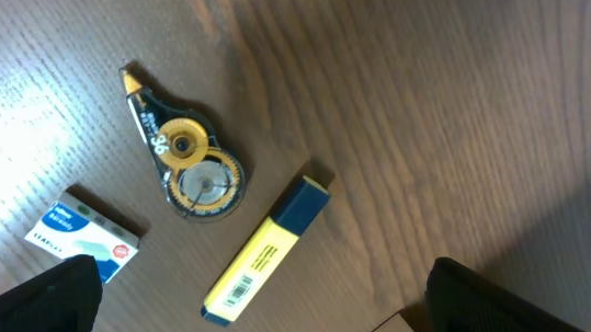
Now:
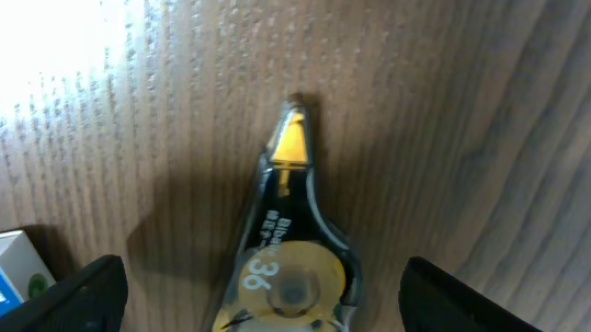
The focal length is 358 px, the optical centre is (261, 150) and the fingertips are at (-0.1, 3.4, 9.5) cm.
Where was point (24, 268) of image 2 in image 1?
[73, 203]
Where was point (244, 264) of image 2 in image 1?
[150, 143]
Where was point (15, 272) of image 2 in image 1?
[70, 203]
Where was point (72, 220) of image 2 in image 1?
[81, 176]
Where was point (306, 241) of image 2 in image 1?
[167, 118]
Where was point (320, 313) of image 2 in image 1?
[203, 149]
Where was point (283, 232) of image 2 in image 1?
[153, 120]
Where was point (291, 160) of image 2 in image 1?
[135, 90]
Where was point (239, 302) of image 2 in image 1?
[161, 162]
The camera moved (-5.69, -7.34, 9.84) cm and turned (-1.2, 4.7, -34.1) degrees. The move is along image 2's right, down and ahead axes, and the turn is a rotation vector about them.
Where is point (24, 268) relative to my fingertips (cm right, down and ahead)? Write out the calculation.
Same point in image 1: (73, 203)
Lens distortion: small
Without the rotation = (73, 203) rotated by (1.2, -4.7, 34.1) degrees = (40, 69)
Shift in y = 69 - 268 = -199 px
Pixels from centre = 69 - 150 = -81 px
Depth = (focal length * move down - pixels from centre * move ahead) / shift = (358 * (-7.34) - (-81) * 9.84) / (-199) = (-2627.72 - (-797.04)) / (-199) = -1830.68 / (-199) = 9.2 cm
Right of the camera = (x - centre x) * depth / focal length = (24 - 261) * 9.2 / 358 = -6.1 cm
Down from the camera = (y - centre y) * depth / focal length = (268 - 150) * 9.2 / 358 = 3.0 cm
Offset = (right, down, depth) - fingertips = (-6.1, 3.0, 9.2) - (-0.1, 3.4, 9.5) = (-6.0, -0.4, -0.3) cm
Is that point where the fingertips would close? no
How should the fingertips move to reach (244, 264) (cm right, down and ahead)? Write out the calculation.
Same point in image 1: (150, 143)
Lens distortion: small
Without the rotation = (150, 143) rotated by (1.2, -4.7, 34.1) degrees = (144, 64)
Shift in y = 64 - 264 = -200 px
Pixels from centre = 64 - 150 = -86 px
Depth = (focal length * move down - pixels from centre * move ahead) / shift = (358 * (-7.34) - (-86) * 9.84) / (-200) = (-2627.72 - (-846.24)) / (-200) = -1781.48 / (-200) = 8.9 cm
Right of the camera = (x - centre x) * depth / focal length = (244 - 261) * 8.9 / 358 = -0.4 cm
Down from the camera = (y - centre y) * depth / focal length = (264 - 150) * 8.9 / 358 = 2.8 cm
Offset = (right, down, depth) - fingertips = (-0.4, 2.8, 8.9) - (-0.1, 3.4, 9.5) = (-0.3, -0.6, -0.6) cm
Is that point where the fingertips would close? yes
